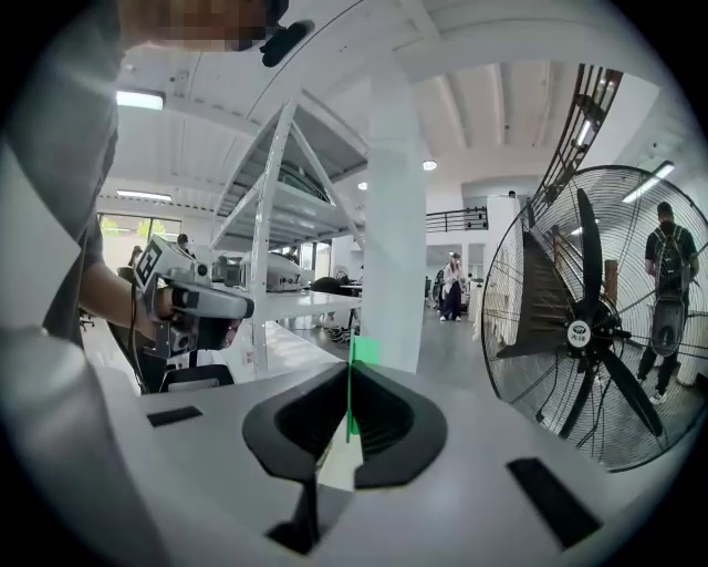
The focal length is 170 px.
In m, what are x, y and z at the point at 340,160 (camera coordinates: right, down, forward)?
(-0.088, -0.749, 0.907)

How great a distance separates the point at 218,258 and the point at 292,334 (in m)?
1.07

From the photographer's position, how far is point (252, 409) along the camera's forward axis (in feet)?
0.16

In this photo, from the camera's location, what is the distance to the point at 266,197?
1.398 ft

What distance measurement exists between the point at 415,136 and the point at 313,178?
0.57m

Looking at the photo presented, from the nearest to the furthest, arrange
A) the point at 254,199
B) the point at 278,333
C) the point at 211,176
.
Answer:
the point at 254,199 → the point at 278,333 → the point at 211,176

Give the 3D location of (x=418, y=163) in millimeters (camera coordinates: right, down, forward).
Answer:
(314, -569, 686)

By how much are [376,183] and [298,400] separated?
826mm

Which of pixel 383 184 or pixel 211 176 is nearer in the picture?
pixel 383 184

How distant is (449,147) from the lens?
3.80 m

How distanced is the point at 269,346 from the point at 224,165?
2.94 metres

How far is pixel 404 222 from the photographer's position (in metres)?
0.65

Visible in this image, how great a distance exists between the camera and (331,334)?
2413 millimetres

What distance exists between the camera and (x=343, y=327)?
271.6cm

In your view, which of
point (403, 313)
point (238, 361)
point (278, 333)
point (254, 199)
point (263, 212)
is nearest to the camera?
point (263, 212)

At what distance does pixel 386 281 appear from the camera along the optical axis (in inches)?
27.00

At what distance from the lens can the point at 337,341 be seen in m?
2.21

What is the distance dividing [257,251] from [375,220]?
497 mm

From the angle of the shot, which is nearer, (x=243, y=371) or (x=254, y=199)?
(x=254, y=199)

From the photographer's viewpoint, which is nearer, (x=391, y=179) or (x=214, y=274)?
(x=391, y=179)

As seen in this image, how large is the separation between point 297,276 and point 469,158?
625.2 centimetres

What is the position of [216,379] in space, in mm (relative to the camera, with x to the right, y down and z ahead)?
(-646, 464, 578)

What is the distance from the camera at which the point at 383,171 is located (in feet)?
2.26
